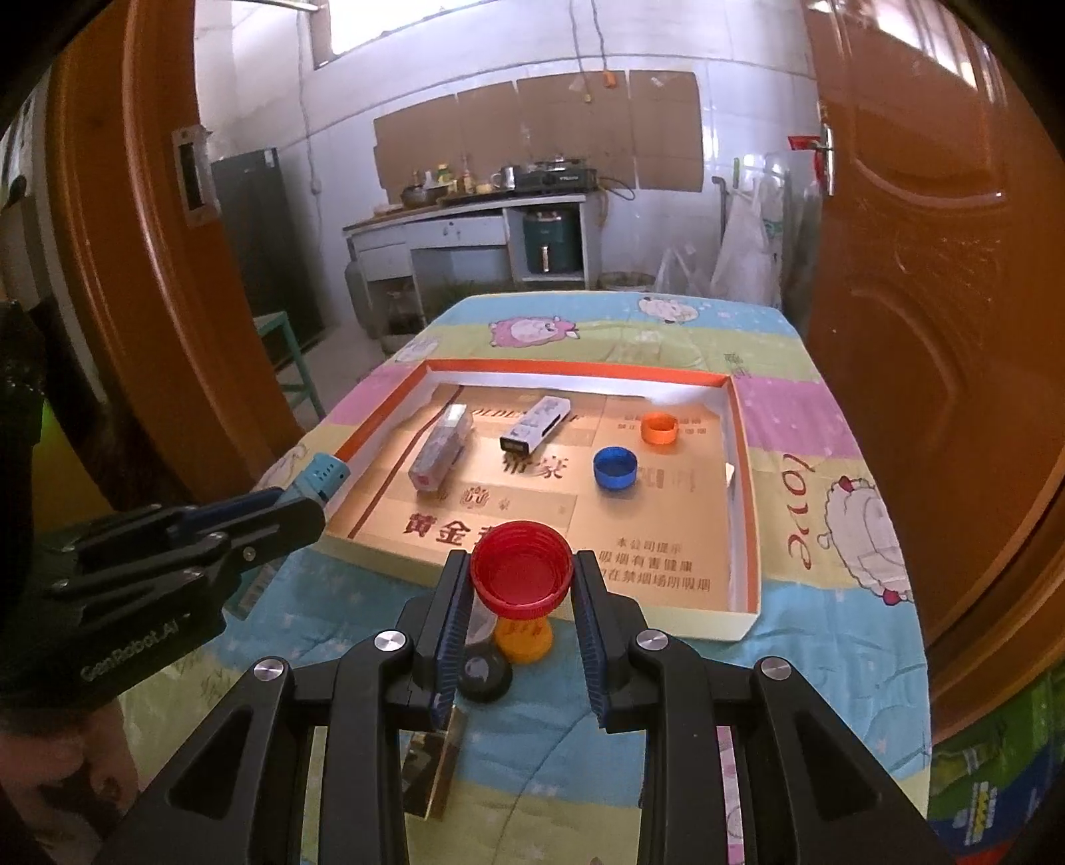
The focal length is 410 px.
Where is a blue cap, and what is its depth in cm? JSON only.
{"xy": [616, 464], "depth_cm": 27.9}
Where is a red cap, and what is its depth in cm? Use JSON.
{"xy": [523, 563], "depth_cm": 11.9}
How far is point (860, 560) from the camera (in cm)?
19.8
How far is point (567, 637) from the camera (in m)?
0.201
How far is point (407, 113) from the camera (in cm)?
164.6
